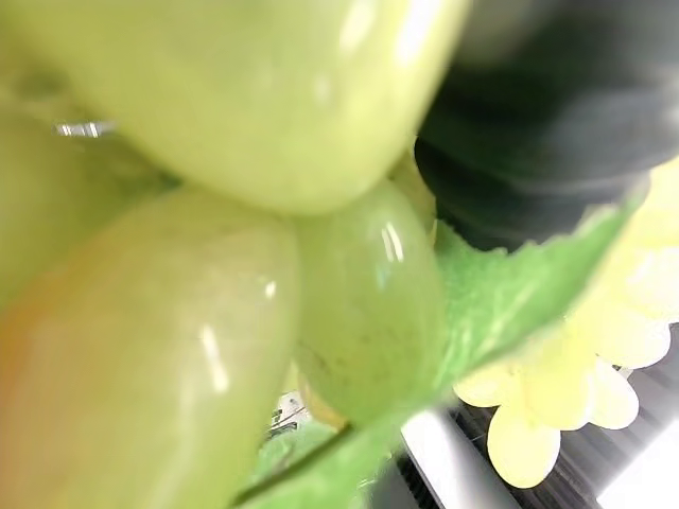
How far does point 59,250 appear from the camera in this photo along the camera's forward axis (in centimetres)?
5.2

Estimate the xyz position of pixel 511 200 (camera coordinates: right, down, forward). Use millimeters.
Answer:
(33, -14, 66)

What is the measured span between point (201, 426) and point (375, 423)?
0.035 m

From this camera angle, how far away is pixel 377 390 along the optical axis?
0.068 metres

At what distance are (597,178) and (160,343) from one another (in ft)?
0.261

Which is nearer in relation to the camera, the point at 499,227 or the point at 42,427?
the point at 42,427

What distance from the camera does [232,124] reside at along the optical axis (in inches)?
1.90

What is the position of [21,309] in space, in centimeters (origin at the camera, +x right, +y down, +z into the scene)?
(-4.6, 0.5, 4.7)

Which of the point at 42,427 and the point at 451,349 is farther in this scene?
the point at 451,349

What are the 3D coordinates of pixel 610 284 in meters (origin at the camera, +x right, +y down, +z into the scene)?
(0.057, 0.002, 0.073)

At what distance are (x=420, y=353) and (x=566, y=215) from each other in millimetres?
40

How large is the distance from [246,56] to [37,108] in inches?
1.29

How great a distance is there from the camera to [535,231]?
0.069 m

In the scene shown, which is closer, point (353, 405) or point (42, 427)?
point (42, 427)

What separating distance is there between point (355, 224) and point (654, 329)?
0.231 ft

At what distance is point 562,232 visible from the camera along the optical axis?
69 millimetres

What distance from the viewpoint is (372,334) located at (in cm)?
6.5

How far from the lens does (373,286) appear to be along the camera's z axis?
0.205 ft

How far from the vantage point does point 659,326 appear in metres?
0.073

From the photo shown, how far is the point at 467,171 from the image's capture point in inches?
2.58

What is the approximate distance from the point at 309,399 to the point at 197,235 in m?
0.039
